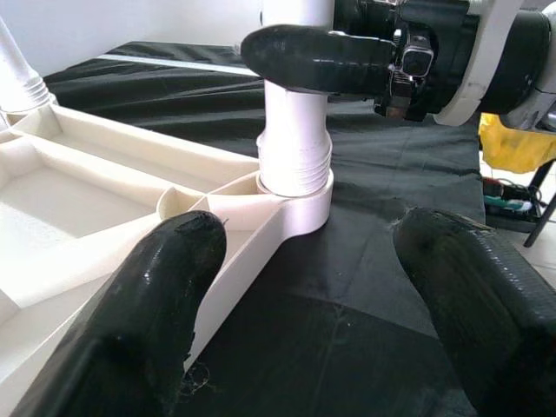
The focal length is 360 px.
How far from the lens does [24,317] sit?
0.221 metres

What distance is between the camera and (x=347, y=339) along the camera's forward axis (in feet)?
0.690

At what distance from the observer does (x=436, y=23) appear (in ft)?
0.466

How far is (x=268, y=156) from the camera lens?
0.807 feet

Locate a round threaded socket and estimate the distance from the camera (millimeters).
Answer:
(308, 211), 265 millimeters

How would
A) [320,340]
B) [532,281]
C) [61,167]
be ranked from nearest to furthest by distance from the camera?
[532,281] < [320,340] < [61,167]

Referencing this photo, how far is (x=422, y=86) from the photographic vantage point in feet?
0.500

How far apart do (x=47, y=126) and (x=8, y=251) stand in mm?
169

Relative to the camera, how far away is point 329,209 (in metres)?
0.303

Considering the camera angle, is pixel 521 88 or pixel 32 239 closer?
pixel 521 88

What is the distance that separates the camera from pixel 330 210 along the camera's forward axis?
11.90 inches

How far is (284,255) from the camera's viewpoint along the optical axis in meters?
0.265

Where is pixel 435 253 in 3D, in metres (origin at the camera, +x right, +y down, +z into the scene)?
(0.033, 0.009, 0.076)

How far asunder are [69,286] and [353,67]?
0.223m

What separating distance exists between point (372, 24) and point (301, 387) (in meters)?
0.187

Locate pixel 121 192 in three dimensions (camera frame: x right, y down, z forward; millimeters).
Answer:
(-138, -16, 304)

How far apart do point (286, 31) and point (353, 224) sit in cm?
17.3

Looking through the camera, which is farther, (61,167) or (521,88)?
(61,167)
